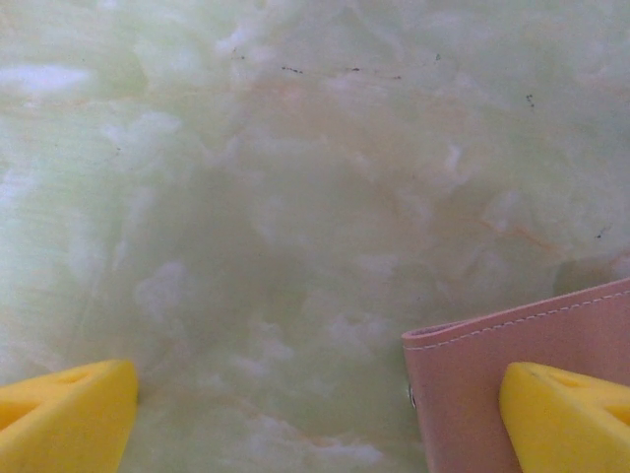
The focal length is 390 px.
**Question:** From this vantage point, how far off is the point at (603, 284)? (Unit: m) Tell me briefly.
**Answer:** The point at (603, 284) lies at roughly 0.11 meters from the camera.

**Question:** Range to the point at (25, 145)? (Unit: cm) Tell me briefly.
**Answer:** Looking through the camera, the point at (25, 145) is about 10 centimeters away.

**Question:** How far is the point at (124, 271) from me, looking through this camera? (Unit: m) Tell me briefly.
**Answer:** The estimated depth of the point at (124, 271) from the camera is 0.10 meters.

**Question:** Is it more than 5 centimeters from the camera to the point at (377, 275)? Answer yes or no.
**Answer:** Yes.

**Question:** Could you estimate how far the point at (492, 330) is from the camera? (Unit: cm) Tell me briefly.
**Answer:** The estimated depth of the point at (492, 330) from the camera is 9 centimeters.

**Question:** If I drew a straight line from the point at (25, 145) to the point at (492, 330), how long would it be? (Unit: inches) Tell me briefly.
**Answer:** The distance of the point at (25, 145) from the point at (492, 330) is about 5 inches.

